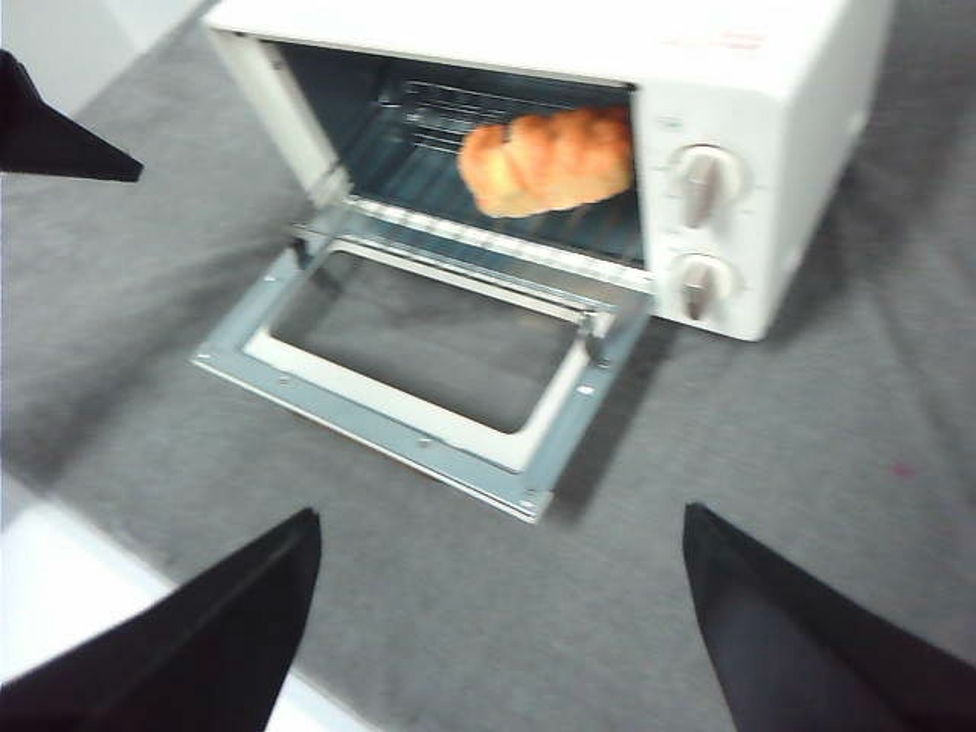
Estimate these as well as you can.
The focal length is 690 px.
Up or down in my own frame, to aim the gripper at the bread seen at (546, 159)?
up
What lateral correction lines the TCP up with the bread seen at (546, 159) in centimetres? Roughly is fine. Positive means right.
3
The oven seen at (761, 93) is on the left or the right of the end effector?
right
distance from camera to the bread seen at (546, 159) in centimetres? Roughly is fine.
40
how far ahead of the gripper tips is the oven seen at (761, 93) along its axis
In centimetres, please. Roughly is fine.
19
